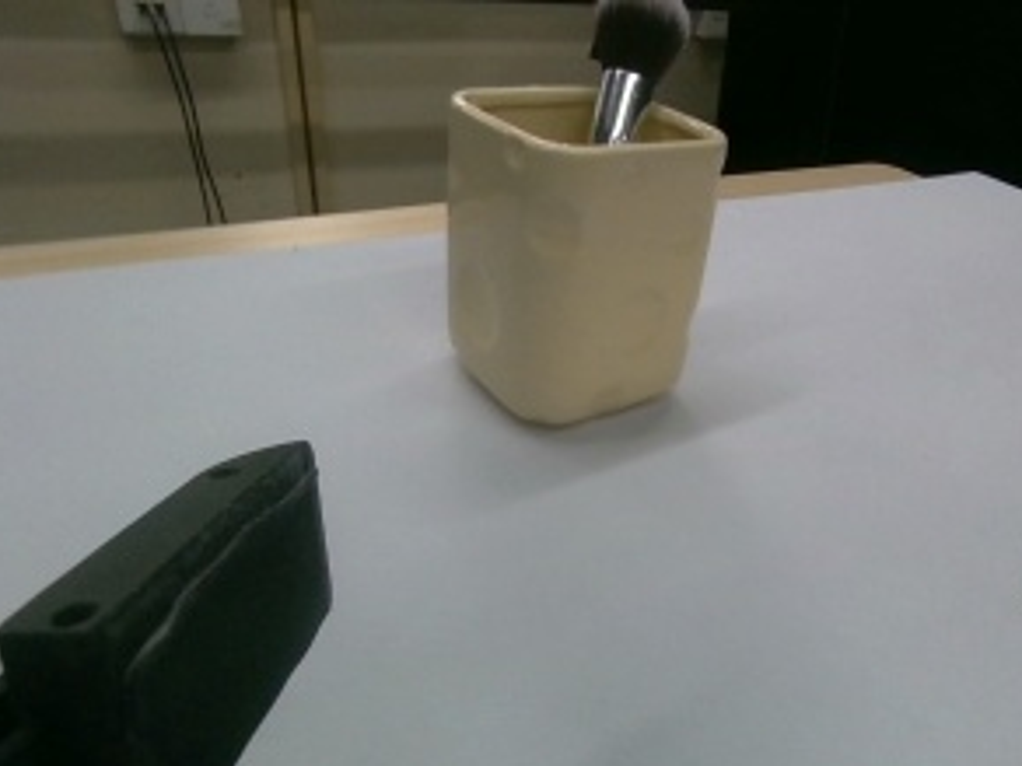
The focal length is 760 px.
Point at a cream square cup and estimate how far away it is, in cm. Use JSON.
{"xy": [586, 250], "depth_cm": 24.9}
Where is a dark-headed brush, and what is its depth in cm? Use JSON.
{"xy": [635, 54], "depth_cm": 28.3}
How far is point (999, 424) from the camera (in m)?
0.338
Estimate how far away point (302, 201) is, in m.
1.444
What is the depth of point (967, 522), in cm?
27.8
